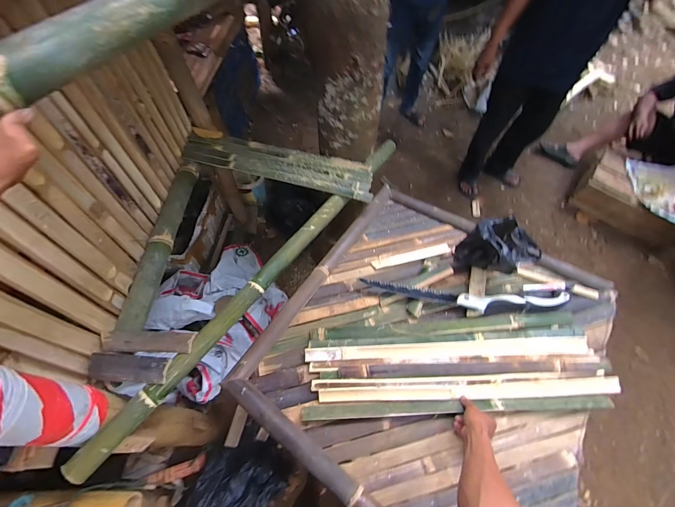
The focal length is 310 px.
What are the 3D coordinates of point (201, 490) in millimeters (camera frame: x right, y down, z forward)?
(-498, 871, 1134)

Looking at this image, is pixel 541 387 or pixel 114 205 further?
pixel 114 205

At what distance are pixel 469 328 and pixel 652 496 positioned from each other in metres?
1.053

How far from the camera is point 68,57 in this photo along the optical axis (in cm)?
34.6

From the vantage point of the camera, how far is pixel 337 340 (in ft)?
2.711

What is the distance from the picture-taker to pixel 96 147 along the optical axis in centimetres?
80.7

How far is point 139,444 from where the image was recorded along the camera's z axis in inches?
30.69

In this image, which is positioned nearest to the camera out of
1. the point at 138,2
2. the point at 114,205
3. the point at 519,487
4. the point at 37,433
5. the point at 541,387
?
the point at 138,2

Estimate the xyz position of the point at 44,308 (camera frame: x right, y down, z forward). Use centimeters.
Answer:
(-61.9, 11.8, 67.1)

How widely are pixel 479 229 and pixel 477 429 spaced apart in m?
0.459

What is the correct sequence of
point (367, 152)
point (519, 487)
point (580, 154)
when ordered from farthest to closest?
point (580, 154)
point (367, 152)
point (519, 487)

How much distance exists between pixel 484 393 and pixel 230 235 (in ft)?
5.015

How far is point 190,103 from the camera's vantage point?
1.200m

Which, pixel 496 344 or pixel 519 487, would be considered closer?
pixel 519 487

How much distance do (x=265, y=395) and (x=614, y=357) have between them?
153.1 centimetres

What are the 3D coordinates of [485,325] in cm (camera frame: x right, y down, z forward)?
(40.8, 19.8, 83.4)

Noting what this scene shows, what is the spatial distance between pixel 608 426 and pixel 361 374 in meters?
1.174

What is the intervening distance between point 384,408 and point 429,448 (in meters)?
0.128

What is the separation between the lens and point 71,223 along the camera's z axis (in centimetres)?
72.2

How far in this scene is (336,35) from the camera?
2.700 feet

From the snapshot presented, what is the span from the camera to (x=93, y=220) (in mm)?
786

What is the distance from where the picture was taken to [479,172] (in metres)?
2.048

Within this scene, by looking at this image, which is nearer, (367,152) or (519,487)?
(519,487)
